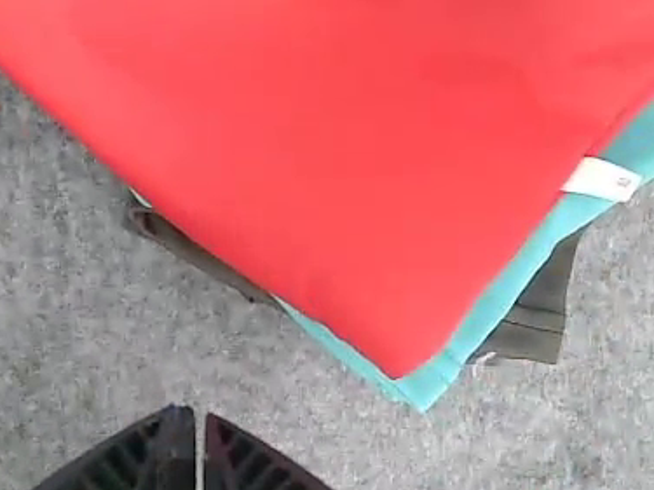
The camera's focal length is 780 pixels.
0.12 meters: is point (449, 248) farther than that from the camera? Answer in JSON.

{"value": true}

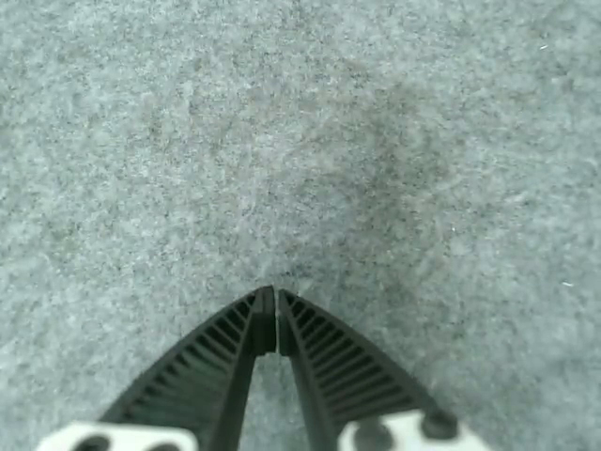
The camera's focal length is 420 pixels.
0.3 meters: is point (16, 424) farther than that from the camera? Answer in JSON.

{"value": false}

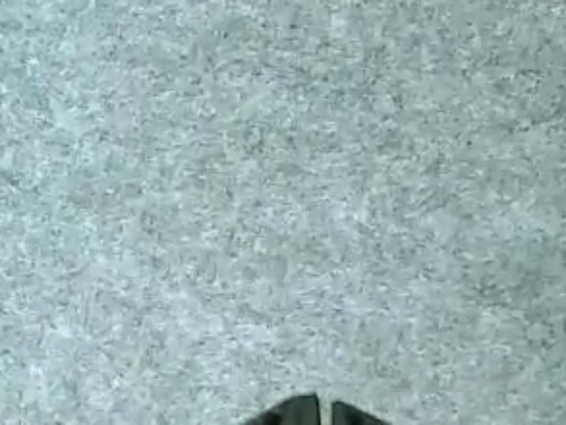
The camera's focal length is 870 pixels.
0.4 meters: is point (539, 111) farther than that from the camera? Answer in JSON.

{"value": false}

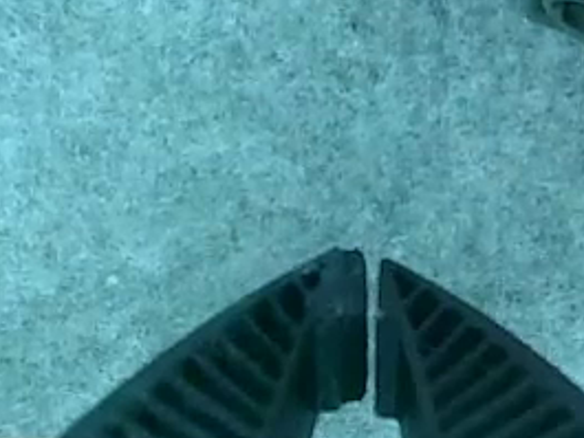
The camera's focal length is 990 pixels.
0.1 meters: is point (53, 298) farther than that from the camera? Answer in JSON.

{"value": true}

